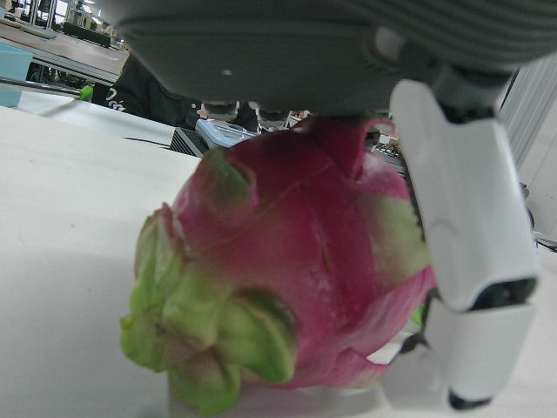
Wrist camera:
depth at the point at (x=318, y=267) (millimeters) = 106
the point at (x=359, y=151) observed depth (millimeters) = 123
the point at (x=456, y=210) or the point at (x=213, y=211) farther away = point at (x=213, y=211)
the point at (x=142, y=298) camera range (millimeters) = 122
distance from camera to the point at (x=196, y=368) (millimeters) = 115
